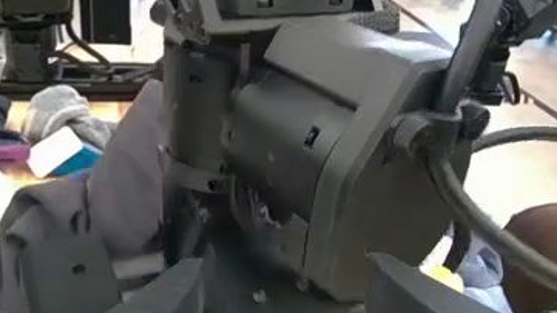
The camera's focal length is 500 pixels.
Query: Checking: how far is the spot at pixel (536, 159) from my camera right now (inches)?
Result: 92.3 inches
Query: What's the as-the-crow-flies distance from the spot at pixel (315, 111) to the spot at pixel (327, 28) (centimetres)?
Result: 3.3 centimetres
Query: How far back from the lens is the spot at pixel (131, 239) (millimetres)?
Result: 240 millimetres
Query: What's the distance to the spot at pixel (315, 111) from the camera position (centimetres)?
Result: 15.2 centimetres
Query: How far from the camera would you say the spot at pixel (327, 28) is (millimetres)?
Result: 168 millimetres
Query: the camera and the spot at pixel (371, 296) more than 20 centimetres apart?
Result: no
